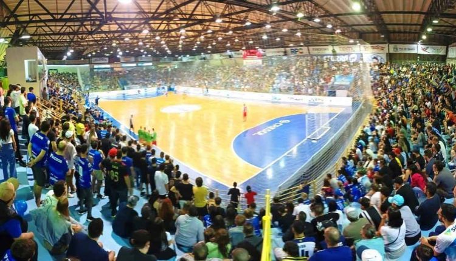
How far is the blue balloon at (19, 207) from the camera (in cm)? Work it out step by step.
Edge pixels: (20, 199), (20, 215)
Actual size ≈ 21.1 cm
Size in the image = 215 - 199 = 16 px
Focal length ≈ 340 px
Distance from the camera = focal length * actual size / size in the image = 340 * 21.1 / 16 = 448.4 cm
